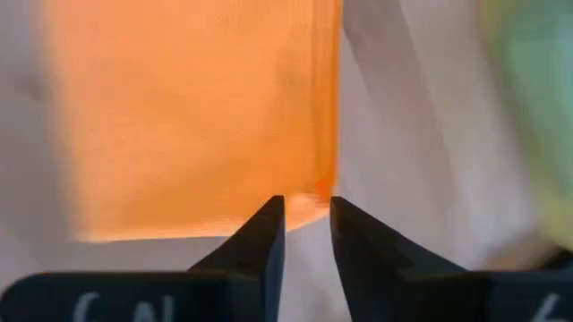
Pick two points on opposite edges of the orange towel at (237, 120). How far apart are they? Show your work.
Physical size ≈ 16.3 cm
Opposite edges: (60, 120), (334, 120)
Apparent size = 334 - 60 = 274 px
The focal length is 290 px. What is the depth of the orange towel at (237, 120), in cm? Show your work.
Distance from the camera = focal length · physical size / apparent size = 290 · 16.3 / 274 = 17.3 cm
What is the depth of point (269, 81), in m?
0.183
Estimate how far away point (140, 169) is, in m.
0.171
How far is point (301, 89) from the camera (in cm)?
18.9
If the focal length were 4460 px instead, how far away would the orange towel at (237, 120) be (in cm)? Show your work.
Distance from the camera = focal length · physical size / apparent size = 4460 · 16.3 / 274 = 265.3 cm
